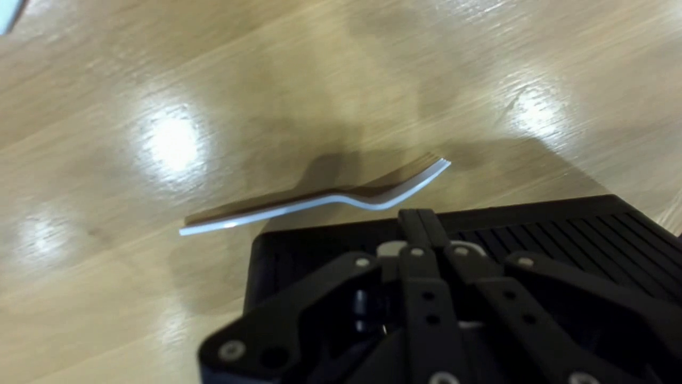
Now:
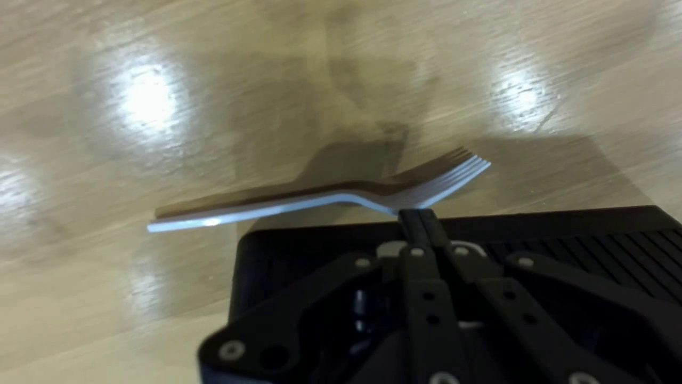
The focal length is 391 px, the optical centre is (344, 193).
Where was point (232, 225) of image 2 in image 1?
[246, 228]
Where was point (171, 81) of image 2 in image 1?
[195, 114]
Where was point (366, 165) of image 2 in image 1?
[352, 171]
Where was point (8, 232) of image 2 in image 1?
[71, 242]
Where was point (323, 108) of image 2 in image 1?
[313, 127]
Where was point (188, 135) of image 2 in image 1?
[209, 155]
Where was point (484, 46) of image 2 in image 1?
[434, 70]
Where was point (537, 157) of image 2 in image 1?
[496, 157]
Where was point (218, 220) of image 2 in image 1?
[235, 223]
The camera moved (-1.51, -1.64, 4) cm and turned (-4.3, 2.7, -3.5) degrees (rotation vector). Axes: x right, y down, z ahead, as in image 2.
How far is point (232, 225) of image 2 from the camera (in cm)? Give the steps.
Match in image 1: (246, 228)
Lens distortion: small
With the camera's turn undone = (246, 228) rotated by (4.3, -2.7, 3.5) degrees = (225, 192)
Disparity in y = 192 − 225 = -33 px
Pixels from centre = 192 − 193 = -1 px
Depth = (focal length × move down − pixels from centre × move ahead) / disparity = (391 × (-1.64) − (-1) × 4) / (-33) = (-641.24 − (-4)) / (-33) = -637.24 / (-33) = 19.3 cm
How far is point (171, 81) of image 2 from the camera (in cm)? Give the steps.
Match in image 1: (195, 114)
Lens distortion: small
With the camera's turn undone = (195, 114) rotated by (4.3, -2.7, 3.5) degrees = (177, 71)
Disparity in y = 71 − 81 = -10 px
Pixels from centre = 71 − 193 = -122 px
Depth = (focal length × move down − pixels from centre × move ahead) / disparity = (391 × (-1.64) − (-122) × 4) / (-10) = (-641.24 − (-488)) / (-10) = -153.24 / (-10) = 15.3 cm
